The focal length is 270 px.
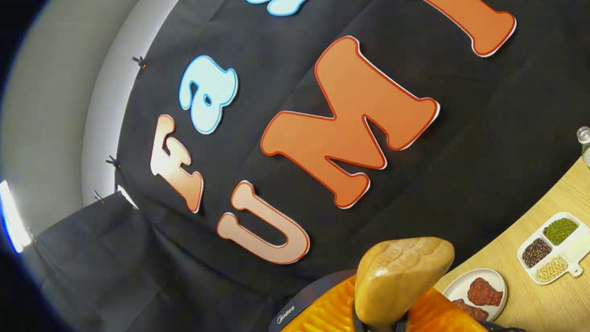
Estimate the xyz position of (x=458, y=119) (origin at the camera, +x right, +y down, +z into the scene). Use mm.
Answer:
(352, -117, 476)

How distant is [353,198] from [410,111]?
0.923 ft

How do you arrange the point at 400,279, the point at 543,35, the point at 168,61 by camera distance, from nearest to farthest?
1. the point at 400,279
2. the point at 543,35
3. the point at 168,61

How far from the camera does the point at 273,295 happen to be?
98.3 cm

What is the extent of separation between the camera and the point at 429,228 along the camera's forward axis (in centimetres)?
59.4

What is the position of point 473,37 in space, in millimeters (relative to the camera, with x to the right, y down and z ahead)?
(363, -325, 396)

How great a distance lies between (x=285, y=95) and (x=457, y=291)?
725 millimetres

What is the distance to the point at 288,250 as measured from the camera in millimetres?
806

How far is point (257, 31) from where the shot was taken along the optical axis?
59.6 centimetres

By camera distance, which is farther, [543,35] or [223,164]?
[223,164]

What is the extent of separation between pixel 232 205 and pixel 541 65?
0.96 metres

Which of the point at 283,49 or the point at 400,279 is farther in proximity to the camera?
the point at 283,49

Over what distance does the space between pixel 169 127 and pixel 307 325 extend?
2.931 ft

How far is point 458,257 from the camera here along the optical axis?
23.42 inches

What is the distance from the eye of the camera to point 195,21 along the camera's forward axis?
0.67 m

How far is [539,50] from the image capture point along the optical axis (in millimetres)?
328

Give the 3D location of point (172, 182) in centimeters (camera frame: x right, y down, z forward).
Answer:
(-47.6, 7.0, 90.5)

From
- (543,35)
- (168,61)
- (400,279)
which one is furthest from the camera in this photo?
(168,61)

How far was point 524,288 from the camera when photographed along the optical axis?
31.7cm

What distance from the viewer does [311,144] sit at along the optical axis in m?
0.62

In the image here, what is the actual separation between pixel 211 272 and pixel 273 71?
35.78 inches

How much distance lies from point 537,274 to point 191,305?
1.07 meters

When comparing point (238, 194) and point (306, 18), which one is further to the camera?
point (238, 194)
